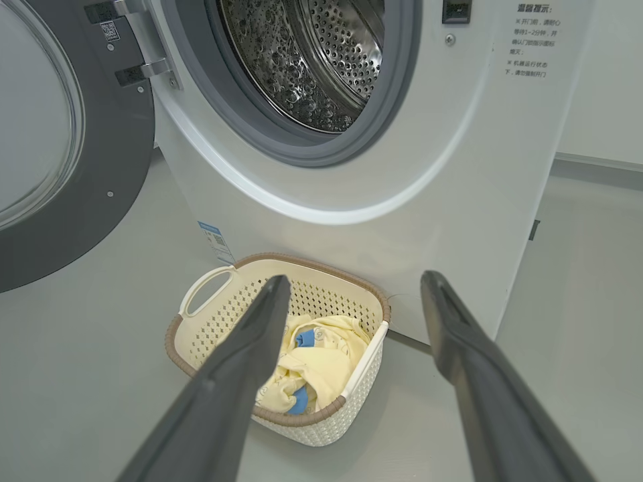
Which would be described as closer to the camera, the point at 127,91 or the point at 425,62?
the point at 425,62

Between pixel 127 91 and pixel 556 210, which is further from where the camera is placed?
pixel 556 210

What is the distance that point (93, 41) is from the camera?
395 mm

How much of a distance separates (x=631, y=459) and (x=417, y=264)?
356 mm

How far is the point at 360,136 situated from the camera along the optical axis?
355 mm

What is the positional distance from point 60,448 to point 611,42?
3.965 ft

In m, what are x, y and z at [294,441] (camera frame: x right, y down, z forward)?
(-0.036, 0.270, 0.454)

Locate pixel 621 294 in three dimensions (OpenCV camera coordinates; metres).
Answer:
(0.531, 0.095, 0.532)

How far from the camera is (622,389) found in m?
0.417

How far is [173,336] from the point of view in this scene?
0.460m

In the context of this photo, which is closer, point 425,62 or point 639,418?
point 425,62

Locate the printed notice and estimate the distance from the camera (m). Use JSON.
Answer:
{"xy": [530, 44], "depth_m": 0.208}

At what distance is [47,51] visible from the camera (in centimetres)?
37.3

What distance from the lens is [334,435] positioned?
0.389m

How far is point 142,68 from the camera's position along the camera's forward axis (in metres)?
0.440

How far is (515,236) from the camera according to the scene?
0.987ft

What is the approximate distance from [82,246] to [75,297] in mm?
366

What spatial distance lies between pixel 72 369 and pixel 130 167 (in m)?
0.398
